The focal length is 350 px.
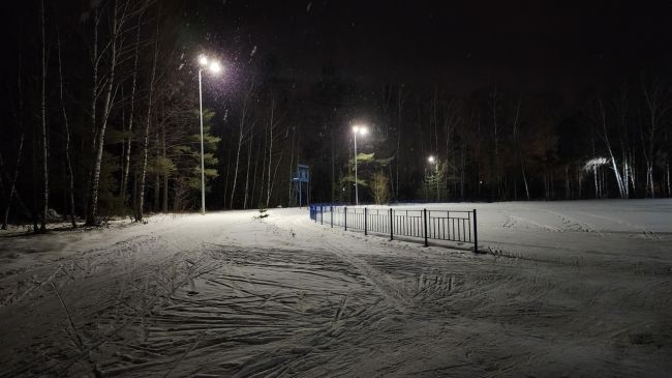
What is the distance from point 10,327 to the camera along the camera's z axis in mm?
4348

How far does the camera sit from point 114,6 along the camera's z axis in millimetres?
15562

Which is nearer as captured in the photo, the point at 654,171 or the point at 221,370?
the point at 221,370

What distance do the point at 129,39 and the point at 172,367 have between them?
19656mm

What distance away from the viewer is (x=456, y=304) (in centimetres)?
514

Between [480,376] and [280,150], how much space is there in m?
42.1

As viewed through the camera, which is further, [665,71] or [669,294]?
[665,71]

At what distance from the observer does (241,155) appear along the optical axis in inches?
1649

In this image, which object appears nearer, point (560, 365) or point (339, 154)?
point (560, 365)

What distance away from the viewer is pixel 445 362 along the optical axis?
3371 millimetres

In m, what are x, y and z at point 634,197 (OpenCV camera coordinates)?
(35.13, 0.97, 40.91)

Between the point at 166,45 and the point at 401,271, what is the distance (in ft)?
65.1

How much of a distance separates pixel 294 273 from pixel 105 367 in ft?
12.5

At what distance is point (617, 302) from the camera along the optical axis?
5.16 meters

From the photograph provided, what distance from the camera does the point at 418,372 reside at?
3.21 metres

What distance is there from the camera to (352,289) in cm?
587

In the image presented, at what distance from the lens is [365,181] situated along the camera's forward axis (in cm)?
4481

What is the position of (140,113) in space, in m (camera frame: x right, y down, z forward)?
(-12.79, -4.93, 22.67)

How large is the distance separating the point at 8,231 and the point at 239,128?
25824mm

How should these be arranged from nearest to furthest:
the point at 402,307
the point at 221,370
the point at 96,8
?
the point at 221,370, the point at 402,307, the point at 96,8

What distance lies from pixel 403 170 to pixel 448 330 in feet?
157

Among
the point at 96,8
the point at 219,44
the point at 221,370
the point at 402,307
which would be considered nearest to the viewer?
the point at 221,370

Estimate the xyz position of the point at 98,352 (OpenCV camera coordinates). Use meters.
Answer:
(-2.48, 1.71, 3.63)
